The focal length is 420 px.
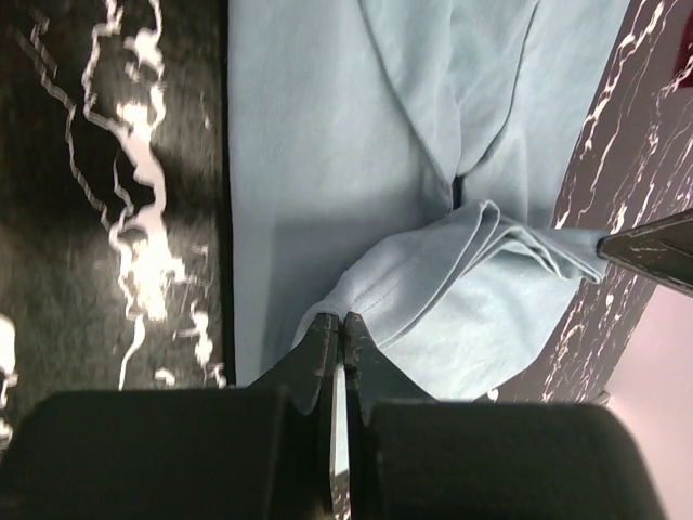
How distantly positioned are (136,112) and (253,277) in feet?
0.265

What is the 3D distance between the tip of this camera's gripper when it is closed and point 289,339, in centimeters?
7.4

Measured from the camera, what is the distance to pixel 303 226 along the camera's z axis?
7.47 inches

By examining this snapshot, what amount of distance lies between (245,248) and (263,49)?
0.255ft

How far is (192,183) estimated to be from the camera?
158mm

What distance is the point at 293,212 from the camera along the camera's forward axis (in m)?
0.184

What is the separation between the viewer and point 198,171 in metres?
0.158

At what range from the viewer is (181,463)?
3.1 cm

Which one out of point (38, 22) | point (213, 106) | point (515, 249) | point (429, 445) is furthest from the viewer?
point (515, 249)

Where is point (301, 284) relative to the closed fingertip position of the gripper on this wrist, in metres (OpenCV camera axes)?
(-0.020, -0.010, 0.054)

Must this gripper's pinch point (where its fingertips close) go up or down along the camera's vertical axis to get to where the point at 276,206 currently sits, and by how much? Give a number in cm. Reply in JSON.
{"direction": "up", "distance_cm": 4.4}

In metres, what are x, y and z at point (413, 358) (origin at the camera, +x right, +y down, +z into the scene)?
(0.038, 0.055, 0.247)

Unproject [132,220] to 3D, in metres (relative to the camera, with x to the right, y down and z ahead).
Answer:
(-0.078, -0.016, 0.152)

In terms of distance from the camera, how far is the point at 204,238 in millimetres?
171

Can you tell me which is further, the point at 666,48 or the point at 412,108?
the point at 666,48

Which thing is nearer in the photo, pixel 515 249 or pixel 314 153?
pixel 314 153

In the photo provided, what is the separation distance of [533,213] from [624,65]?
0.426ft

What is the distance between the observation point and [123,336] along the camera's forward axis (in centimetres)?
16.9

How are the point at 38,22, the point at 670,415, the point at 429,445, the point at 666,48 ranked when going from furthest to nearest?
1. the point at 670,415
2. the point at 666,48
3. the point at 38,22
4. the point at 429,445

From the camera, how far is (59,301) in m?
0.149

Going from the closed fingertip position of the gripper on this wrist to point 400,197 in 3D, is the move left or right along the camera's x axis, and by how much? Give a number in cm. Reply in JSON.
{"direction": "right", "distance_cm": 2.8}

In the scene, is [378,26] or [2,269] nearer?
[2,269]

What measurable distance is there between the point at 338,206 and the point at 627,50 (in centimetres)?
26.1

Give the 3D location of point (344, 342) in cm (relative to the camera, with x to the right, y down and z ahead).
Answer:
(-0.1, 2.1, 11.4)

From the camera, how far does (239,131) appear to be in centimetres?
15.8

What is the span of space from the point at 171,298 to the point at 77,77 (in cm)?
8.6

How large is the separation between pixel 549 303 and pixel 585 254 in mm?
42
